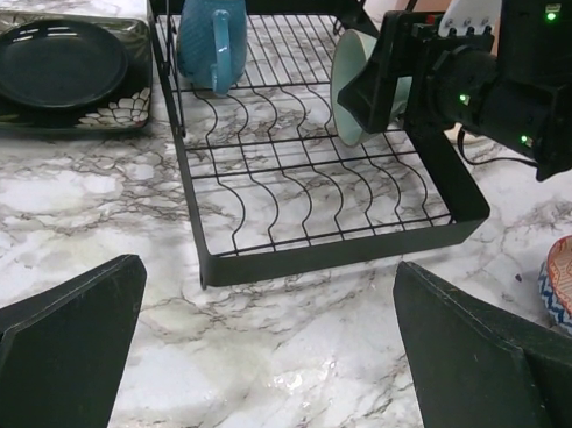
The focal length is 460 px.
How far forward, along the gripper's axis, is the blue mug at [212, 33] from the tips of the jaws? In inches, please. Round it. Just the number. 14
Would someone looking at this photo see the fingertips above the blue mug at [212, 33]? no
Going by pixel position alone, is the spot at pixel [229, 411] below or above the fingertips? below
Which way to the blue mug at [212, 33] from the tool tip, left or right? left
